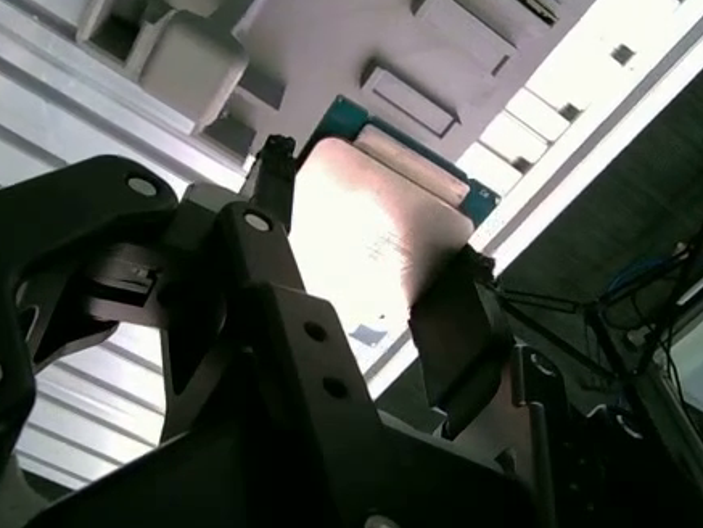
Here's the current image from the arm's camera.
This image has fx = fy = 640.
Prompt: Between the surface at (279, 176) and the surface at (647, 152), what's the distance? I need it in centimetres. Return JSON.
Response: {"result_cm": 129.5}

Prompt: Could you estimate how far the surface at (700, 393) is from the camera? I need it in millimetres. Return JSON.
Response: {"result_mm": 1446}

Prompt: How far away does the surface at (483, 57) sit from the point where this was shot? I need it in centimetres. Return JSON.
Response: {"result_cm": 33.9}

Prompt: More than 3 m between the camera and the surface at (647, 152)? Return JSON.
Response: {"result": false}

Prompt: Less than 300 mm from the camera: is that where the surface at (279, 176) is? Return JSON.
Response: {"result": true}

